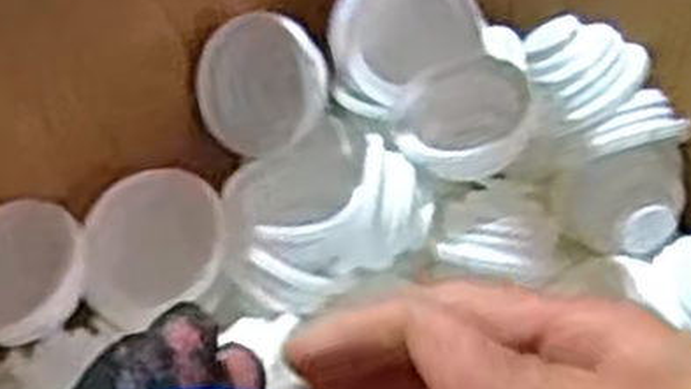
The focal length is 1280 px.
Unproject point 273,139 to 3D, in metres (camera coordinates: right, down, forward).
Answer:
(-0.037, -0.028, 0.670)

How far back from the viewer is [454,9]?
0.676 m

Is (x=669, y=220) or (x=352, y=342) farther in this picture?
(x=669, y=220)

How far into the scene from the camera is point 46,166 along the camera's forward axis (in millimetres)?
672

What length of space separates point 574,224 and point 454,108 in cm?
8.9

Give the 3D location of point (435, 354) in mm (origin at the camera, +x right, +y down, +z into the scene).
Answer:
(19, 34, 275)

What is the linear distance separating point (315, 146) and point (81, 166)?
122 mm

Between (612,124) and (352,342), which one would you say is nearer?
(352,342)

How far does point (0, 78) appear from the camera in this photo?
0.661 m

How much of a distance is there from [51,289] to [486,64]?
244mm

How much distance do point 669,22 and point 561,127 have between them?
0.076 meters

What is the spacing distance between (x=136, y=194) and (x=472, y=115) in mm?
171

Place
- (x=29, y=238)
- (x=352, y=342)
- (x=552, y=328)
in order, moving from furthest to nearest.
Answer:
(x=29, y=238), (x=352, y=342), (x=552, y=328)

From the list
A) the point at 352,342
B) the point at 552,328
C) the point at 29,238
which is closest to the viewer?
the point at 552,328

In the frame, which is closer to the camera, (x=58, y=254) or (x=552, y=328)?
(x=552, y=328)

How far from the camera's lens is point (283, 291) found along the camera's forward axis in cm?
63.9

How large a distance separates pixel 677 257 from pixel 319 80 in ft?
0.678

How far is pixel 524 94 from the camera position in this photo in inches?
25.44

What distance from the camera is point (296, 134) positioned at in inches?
26.39

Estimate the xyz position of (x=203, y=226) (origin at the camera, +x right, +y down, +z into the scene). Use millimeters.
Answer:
(-70, 15, 639)

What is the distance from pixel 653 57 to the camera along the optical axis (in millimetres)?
653

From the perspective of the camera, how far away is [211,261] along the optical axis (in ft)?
2.087

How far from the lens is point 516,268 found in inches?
25.35
